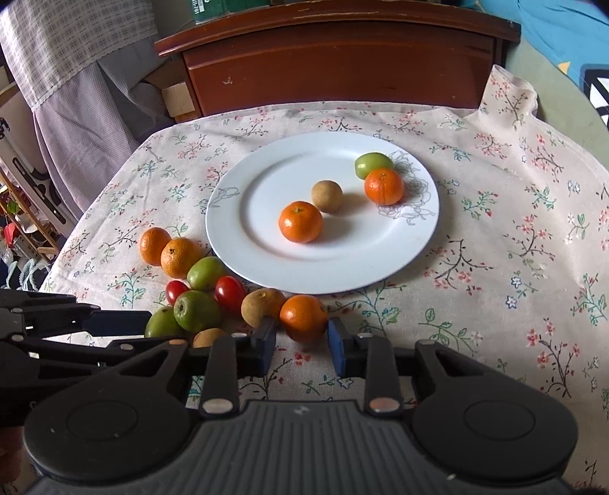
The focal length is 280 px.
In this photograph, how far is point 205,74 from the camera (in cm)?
33.6

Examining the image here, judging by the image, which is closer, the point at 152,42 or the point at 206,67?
the point at 206,67

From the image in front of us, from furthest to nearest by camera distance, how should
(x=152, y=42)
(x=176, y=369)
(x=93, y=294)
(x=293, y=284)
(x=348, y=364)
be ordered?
(x=152, y=42) > (x=93, y=294) > (x=293, y=284) > (x=348, y=364) > (x=176, y=369)

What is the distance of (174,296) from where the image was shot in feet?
0.631

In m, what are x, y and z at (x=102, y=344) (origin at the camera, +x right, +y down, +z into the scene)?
(-0.169, 0.075, 0.191)

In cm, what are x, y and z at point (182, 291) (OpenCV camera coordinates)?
(-8.6, 2.6, 19.4)

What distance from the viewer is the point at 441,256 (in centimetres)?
19.4

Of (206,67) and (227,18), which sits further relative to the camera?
(206,67)

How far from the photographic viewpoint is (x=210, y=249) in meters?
0.235

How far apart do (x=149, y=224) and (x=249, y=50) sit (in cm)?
25.9

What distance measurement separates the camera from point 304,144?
298 millimetres

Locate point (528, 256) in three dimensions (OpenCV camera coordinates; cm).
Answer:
(19.0, 0.0, 18.0)

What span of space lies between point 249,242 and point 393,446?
7.71 inches

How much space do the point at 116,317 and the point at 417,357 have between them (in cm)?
18.7

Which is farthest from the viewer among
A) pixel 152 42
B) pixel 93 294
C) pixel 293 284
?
pixel 152 42

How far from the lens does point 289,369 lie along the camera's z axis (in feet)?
0.537

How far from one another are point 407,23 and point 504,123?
0.175 meters

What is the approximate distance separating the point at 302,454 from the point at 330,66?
0.393m

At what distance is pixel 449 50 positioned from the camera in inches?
9.86

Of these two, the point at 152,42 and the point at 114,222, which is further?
the point at 152,42

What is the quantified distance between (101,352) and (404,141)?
325 mm

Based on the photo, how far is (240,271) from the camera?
200 mm

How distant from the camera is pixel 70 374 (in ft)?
0.266
